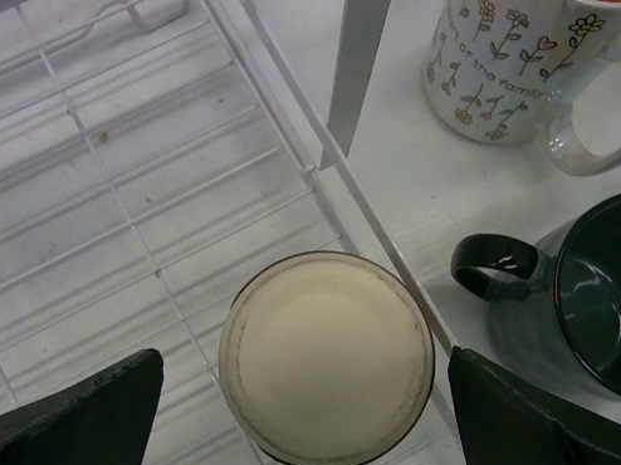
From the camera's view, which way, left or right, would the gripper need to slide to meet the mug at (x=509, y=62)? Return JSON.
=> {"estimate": "right"}
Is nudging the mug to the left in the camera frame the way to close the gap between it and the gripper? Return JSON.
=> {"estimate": "yes"}
